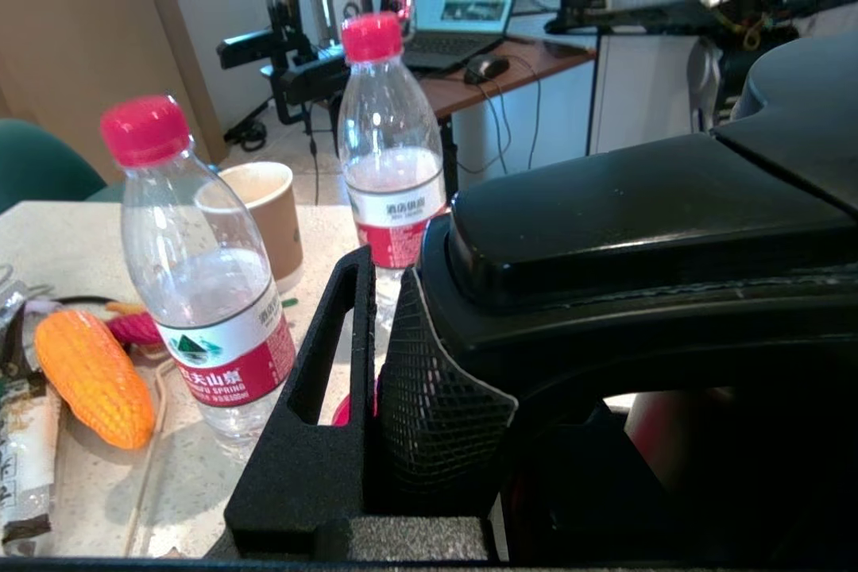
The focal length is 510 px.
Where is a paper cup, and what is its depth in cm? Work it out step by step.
Location: (257, 181)
Edge pixels: (250, 163), (302, 264)
Size in pixels = sqrt((302 - 250)^2 + (264 - 163)^2) = 114 px
True size: about 9.8 cm
Depth = focal length * true size / size in pixels = 510 * 9.8 / 114 = 43.8 cm
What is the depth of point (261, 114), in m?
3.312
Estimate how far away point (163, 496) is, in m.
0.305
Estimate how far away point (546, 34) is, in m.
1.175
